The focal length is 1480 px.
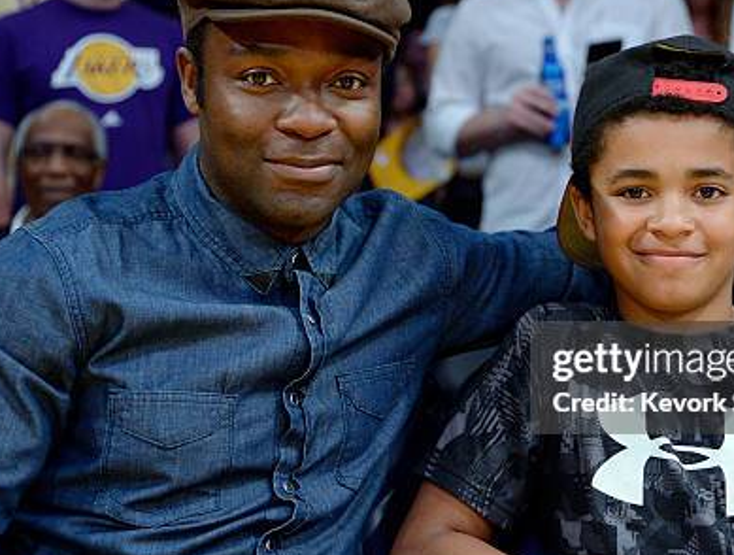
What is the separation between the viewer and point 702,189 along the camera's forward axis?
221cm

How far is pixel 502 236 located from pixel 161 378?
688 mm

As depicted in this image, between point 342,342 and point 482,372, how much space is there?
257 millimetres

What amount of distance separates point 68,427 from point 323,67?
63 centimetres

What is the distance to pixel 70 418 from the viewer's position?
214 cm

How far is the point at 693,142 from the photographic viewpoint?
7.24 ft

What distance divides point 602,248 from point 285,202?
0.50 meters

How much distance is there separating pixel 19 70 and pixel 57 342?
2.66 m

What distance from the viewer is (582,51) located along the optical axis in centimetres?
425

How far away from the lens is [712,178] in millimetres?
2204

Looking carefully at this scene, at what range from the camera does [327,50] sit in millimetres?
2116

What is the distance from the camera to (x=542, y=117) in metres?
4.02

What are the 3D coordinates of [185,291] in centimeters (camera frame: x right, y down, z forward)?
(-26, 2, 216)

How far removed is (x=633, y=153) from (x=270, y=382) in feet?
2.12

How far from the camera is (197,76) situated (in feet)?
7.27

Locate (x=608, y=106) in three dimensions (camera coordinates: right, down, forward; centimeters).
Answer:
(37, -26, 226)

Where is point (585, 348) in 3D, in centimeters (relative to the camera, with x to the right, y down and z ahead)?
(34, 11, 228)

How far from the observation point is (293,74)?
2123 millimetres
